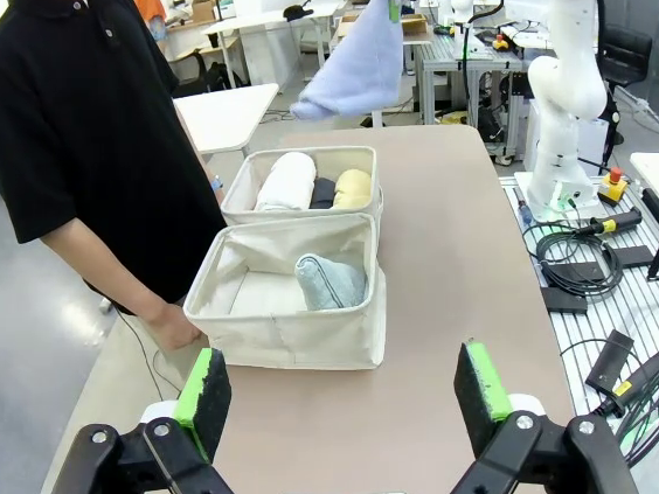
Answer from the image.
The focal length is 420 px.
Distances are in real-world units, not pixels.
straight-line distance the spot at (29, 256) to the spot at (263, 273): 2711mm
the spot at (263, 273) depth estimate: 796mm
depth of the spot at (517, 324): 644mm
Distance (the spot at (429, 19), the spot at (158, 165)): 2503mm
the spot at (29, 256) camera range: 2554mm
